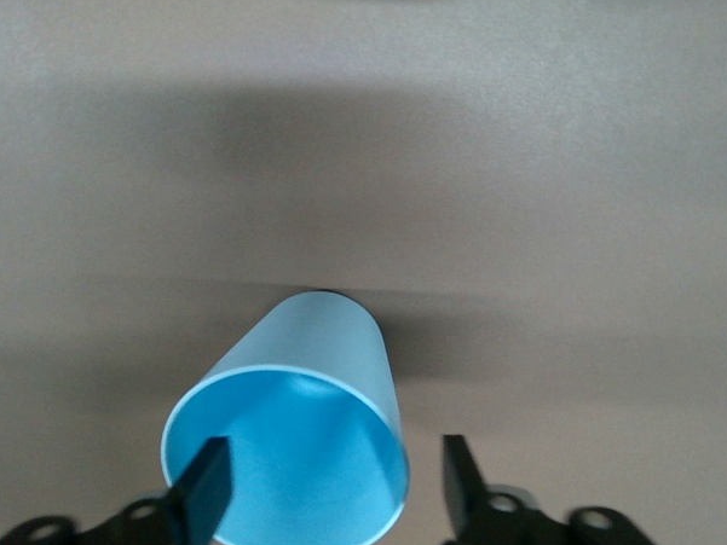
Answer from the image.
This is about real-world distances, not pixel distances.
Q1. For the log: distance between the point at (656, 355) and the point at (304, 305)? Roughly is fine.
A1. Around 16 cm, point to point.

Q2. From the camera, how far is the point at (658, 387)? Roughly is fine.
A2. It's roughly 21 cm from the lens.

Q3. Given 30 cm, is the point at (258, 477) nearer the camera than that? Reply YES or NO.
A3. YES

